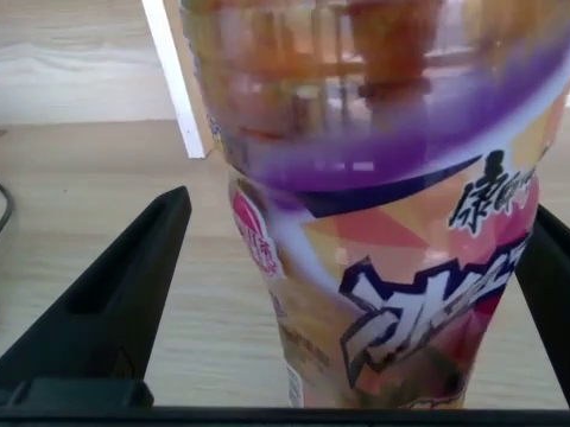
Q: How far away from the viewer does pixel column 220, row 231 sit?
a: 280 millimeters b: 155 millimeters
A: a
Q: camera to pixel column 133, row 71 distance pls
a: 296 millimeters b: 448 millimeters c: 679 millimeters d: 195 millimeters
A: b
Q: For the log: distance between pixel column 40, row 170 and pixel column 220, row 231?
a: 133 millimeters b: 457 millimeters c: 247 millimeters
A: c
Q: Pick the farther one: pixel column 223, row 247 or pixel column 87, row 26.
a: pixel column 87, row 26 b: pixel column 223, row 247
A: a
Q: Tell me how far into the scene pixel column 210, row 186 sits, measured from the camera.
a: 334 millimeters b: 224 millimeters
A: a
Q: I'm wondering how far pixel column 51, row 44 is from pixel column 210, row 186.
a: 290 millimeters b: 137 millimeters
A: a
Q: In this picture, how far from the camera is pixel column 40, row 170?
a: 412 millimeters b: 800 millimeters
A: a
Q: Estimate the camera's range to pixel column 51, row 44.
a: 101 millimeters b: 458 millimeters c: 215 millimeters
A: b
